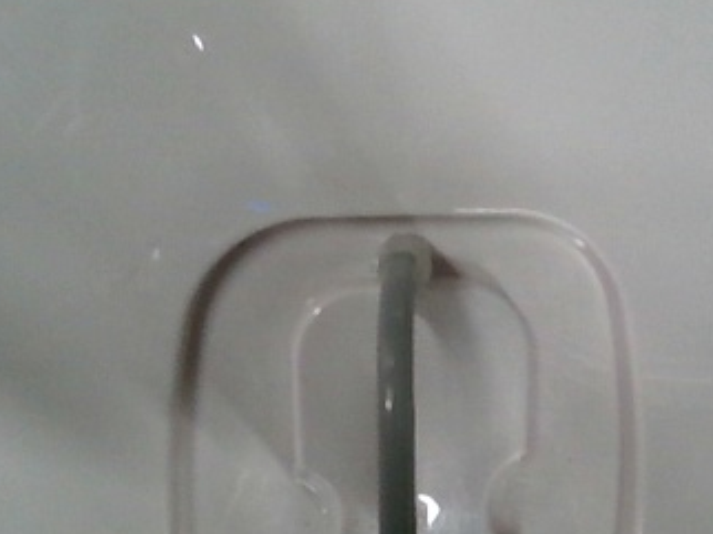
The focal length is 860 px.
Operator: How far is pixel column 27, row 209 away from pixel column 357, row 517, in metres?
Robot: ~0.08 m
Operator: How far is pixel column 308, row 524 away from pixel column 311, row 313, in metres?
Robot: ~0.04 m
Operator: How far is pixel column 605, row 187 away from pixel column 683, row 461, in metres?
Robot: ~0.06 m
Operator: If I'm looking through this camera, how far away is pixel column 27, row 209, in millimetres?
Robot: Looks like 161 mm.
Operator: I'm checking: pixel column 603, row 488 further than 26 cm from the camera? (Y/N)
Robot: N.
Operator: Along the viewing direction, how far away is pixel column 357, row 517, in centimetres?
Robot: Roughly 17 cm.
